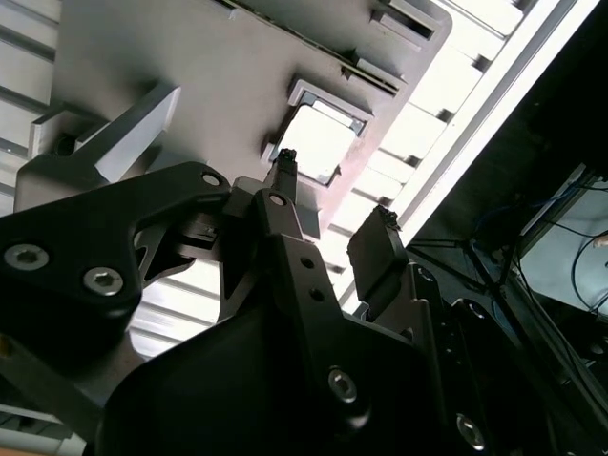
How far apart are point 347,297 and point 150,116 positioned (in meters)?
0.242

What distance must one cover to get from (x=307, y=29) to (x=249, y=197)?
164 mm

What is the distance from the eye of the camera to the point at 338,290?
36.4 cm

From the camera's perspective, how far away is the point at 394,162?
0.958ft

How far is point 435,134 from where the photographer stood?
280 mm

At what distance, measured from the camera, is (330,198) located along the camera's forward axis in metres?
0.300

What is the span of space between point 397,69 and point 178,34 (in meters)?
0.140

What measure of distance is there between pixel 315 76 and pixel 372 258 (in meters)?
0.154

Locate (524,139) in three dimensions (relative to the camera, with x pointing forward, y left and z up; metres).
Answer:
(1.173, -0.688, 0.276)

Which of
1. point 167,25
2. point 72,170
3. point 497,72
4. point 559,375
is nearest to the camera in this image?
point 72,170

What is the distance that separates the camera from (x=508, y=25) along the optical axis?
9.44 inches

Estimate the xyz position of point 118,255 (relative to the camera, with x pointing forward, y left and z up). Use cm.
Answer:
(7.2, 3.6, -0.5)

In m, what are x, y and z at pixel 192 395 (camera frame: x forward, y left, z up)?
(0.058, 0.017, -0.026)

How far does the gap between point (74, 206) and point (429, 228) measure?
1.374 metres

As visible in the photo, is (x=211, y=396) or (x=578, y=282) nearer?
(x=211, y=396)

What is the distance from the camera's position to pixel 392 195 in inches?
12.15

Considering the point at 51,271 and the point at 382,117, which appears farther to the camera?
the point at 382,117

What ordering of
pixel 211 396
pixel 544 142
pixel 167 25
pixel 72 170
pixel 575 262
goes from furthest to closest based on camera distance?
1. pixel 575 262
2. pixel 544 142
3. pixel 167 25
4. pixel 72 170
5. pixel 211 396

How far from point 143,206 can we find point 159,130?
184mm

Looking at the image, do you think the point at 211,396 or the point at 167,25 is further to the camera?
the point at 167,25

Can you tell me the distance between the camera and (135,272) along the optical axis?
71 mm

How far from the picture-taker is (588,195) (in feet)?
3.710

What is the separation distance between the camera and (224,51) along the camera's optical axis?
0.779 feet
